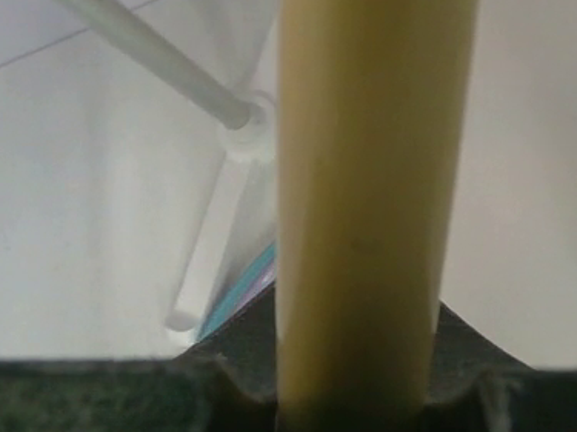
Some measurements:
Out of the surface at (148, 54) and the surface at (82, 346), closest to the camera is the surface at (148, 54).
Seen from the camera, the surface at (166, 160) lies at a depth of 0.63 meters.
The surface at (166, 160) lies at a distance from the surface at (148, 54) of about 0.21 meters.
Of the surface at (103, 220) and the surface at (242, 352), the camera is farther from the surface at (103, 220).
By my estimate, the surface at (240, 194) is 0.56 meters from the camera.
From the lens, the surface at (168, 91) is about 0.65 meters away.
The surface at (103, 220) lies at a distance from the surface at (82, 346) of about 0.11 meters.
